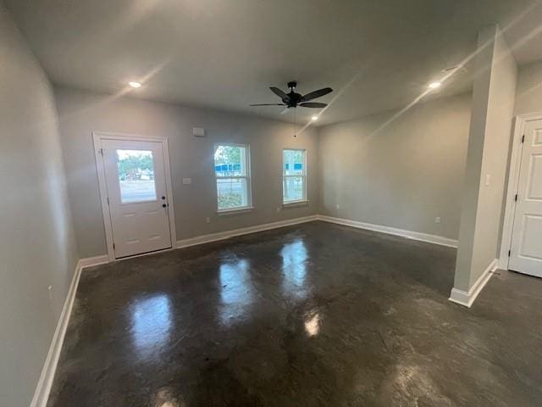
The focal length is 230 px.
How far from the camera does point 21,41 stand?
206cm

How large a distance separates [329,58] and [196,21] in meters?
1.52

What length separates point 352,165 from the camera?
5922 millimetres

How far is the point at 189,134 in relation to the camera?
455cm

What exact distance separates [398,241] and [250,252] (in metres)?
3.01

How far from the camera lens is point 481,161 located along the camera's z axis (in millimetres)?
2258

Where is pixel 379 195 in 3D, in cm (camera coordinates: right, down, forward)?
(256, -19, 543)

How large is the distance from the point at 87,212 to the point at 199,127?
2432 mm

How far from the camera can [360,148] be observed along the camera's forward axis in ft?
18.7

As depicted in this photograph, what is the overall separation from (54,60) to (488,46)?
4.54m

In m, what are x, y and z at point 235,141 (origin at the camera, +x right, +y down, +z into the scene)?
(-0.80, -1.38, 5.12)

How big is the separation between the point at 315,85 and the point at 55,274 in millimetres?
3924

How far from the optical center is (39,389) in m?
1.45

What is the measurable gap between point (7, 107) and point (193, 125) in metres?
3.14

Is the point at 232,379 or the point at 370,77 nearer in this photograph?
the point at 232,379

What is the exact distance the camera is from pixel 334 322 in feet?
7.24

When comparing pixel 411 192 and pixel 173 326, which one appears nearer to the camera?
pixel 173 326

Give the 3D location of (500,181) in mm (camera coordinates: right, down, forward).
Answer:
(2926, -287, 2951)

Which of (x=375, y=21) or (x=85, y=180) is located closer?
(x=375, y=21)

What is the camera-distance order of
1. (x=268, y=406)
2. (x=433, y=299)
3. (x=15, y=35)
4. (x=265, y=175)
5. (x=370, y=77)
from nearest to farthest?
(x=268, y=406)
(x=15, y=35)
(x=433, y=299)
(x=370, y=77)
(x=265, y=175)

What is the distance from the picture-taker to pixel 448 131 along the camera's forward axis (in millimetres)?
4254

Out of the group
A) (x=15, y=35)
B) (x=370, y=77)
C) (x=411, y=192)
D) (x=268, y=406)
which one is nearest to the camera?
(x=268, y=406)

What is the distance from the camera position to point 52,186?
2.54 metres
